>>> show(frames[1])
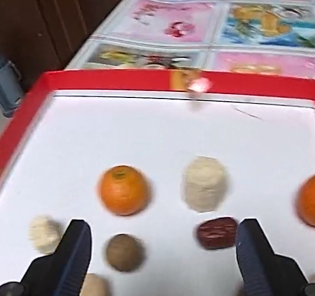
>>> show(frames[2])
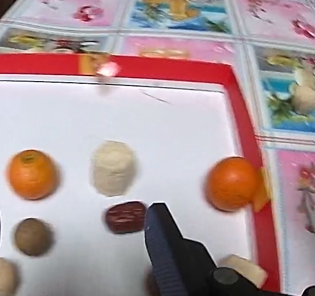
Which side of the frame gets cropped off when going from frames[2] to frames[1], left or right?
Right.

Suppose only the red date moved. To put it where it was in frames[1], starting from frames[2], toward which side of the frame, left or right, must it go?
Right.

